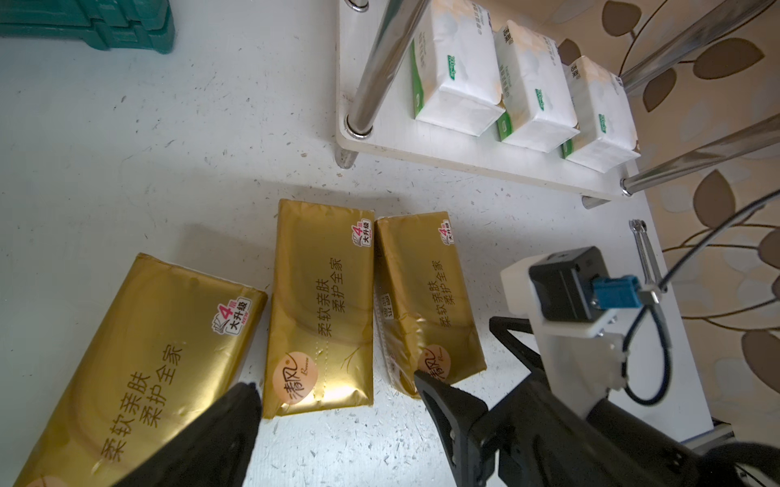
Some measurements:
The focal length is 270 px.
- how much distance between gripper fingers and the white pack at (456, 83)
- roughly 0.267m
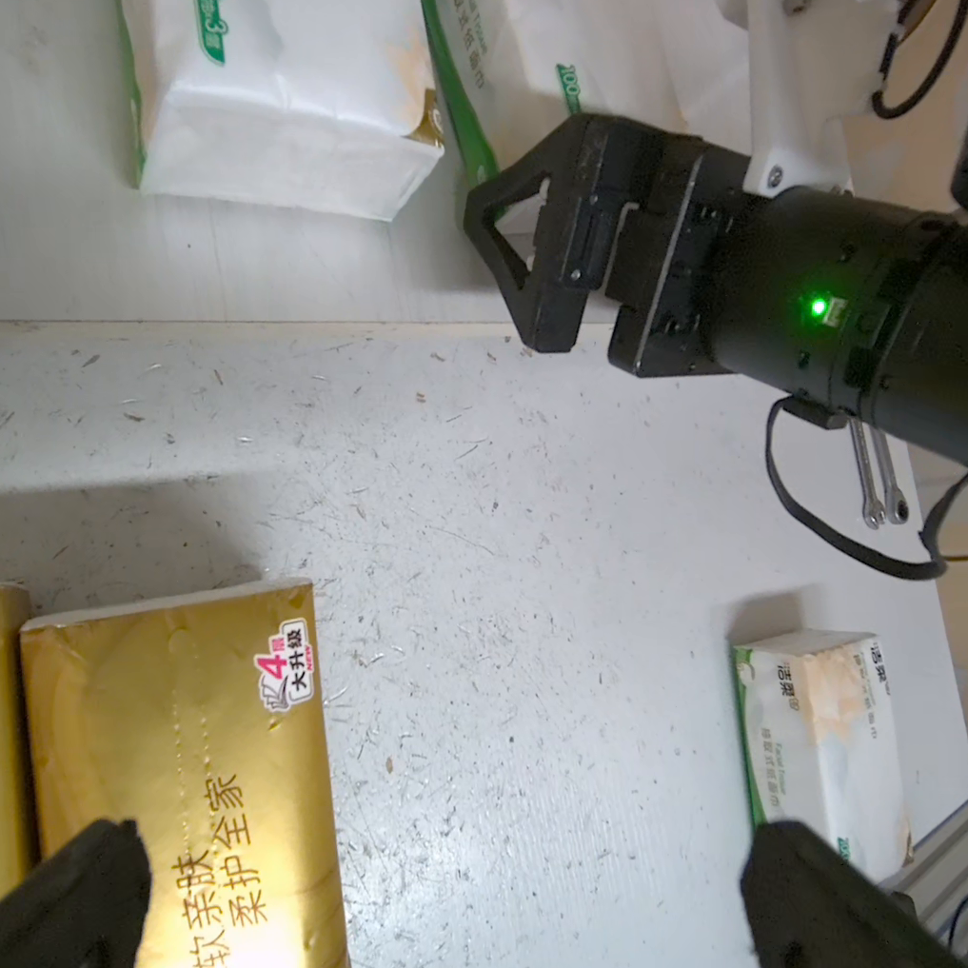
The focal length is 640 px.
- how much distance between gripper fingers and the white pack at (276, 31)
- roughly 0.192m
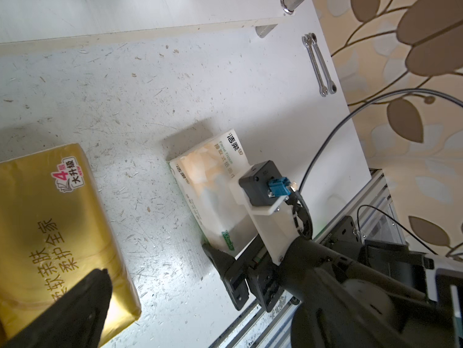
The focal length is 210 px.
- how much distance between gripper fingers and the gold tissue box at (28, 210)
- roughly 0.142m
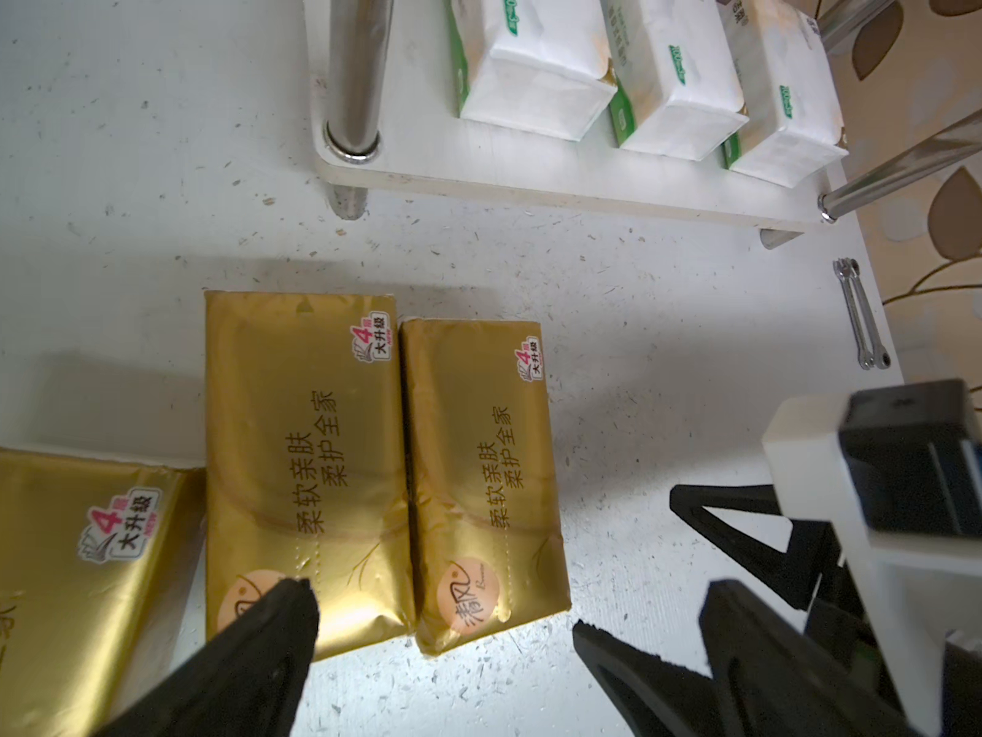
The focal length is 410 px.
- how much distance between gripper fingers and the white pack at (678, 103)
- roughly 0.298m
